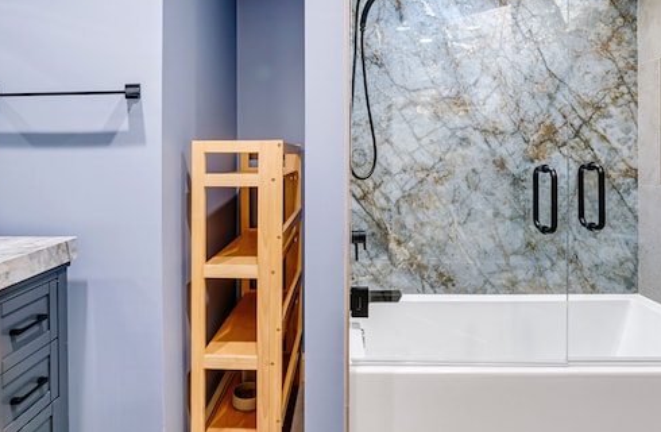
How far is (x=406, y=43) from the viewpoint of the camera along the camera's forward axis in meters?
2.28

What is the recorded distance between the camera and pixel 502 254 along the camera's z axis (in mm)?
2421

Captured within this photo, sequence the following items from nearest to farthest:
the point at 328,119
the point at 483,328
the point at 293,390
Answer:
the point at 328,119, the point at 483,328, the point at 293,390

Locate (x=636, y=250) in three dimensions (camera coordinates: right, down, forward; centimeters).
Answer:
(154, 17, 250)

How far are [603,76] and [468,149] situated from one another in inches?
31.3

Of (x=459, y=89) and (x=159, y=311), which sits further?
(x=459, y=89)

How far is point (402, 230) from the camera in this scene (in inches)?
91.5

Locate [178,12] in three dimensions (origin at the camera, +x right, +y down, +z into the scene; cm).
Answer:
(-56, -75, 181)

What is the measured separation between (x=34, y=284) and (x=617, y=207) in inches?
100

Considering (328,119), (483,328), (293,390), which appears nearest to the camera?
(328,119)

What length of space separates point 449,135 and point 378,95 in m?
0.41

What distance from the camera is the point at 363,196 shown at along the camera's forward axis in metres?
2.16

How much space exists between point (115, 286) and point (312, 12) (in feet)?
3.76

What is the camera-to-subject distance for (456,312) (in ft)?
7.71

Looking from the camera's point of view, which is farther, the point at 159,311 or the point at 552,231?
the point at 552,231

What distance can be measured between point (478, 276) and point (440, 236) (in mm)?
270

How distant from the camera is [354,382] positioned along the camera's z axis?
174 cm

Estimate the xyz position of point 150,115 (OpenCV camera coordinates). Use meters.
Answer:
(-0.60, -0.34, 1.65)

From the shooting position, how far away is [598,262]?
8.24ft

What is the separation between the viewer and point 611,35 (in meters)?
2.42

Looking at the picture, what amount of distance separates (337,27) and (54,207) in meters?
1.14

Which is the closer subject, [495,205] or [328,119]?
[328,119]

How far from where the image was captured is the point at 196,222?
1.79m
